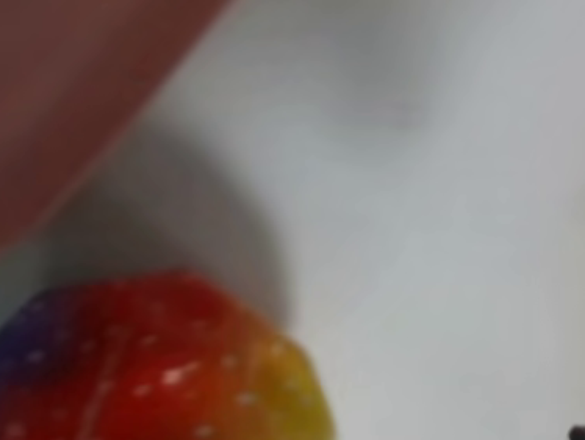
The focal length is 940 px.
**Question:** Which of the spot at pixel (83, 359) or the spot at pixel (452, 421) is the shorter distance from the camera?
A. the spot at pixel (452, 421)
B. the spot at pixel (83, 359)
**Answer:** B

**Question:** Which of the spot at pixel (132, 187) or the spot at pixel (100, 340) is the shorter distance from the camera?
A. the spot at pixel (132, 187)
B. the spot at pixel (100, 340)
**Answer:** B

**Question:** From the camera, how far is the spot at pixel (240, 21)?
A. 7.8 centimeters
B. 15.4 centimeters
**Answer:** B

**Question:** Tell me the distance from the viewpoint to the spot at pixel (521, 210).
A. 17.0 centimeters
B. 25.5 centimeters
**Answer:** A

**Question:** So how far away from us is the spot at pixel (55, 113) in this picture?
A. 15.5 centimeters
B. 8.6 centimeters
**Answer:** A

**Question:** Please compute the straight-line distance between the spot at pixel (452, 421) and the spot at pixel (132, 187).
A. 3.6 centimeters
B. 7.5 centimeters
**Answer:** B

